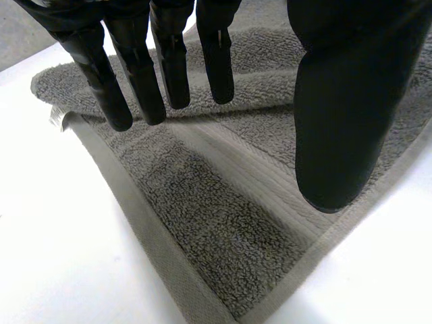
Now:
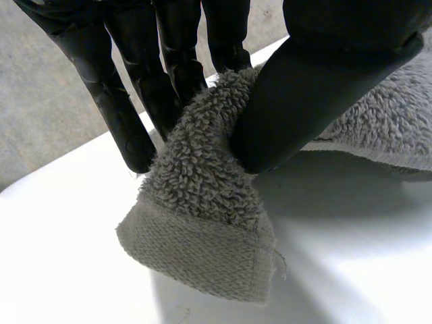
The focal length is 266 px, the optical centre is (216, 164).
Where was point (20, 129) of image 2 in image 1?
out of view
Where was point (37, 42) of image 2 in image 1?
out of view
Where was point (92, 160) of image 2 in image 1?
out of view
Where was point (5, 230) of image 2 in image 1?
out of view
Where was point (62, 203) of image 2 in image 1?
out of view
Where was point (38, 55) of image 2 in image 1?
out of view
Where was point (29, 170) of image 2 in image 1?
out of view
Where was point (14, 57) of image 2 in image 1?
out of view
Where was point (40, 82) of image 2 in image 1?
out of view
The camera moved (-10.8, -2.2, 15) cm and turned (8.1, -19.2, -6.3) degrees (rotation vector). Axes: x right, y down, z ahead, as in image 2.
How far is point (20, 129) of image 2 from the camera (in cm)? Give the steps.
Match in image 1: out of view, so can't triangulate
Estimated depth ≈ 57.3 cm
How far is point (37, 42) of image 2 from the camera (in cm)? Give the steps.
Match in image 1: out of view, so can't triangulate
Estimated depth ≈ 53.2 cm
